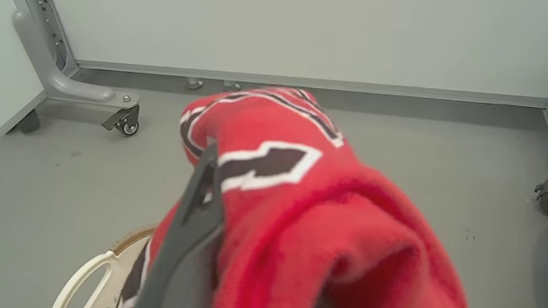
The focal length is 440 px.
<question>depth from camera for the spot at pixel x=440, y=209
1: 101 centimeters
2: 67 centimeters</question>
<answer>2</answer>
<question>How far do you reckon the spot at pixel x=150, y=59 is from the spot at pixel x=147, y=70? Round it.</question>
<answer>3 centimeters</answer>
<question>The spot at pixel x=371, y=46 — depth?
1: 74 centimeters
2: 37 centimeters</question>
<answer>1</answer>
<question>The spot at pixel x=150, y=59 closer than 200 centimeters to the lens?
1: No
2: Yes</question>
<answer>2</answer>
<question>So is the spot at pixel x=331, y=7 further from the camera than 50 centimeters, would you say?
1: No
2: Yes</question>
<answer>2</answer>
